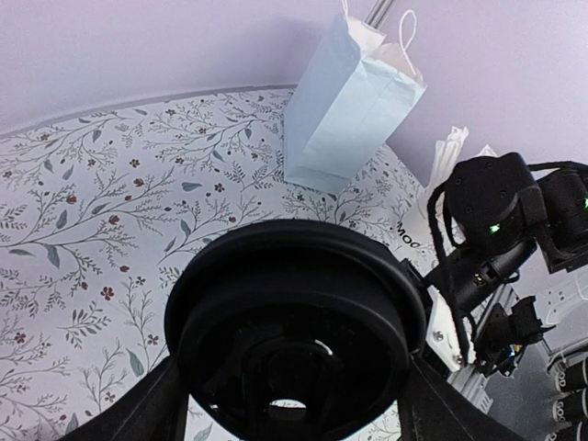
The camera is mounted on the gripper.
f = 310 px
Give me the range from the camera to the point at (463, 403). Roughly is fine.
around 6 cm

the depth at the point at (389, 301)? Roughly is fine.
around 8 cm

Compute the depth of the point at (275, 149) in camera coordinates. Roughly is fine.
around 59 cm

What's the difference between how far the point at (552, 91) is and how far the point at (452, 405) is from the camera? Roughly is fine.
around 41 cm

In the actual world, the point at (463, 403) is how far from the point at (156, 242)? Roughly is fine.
around 40 cm

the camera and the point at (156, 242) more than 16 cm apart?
yes

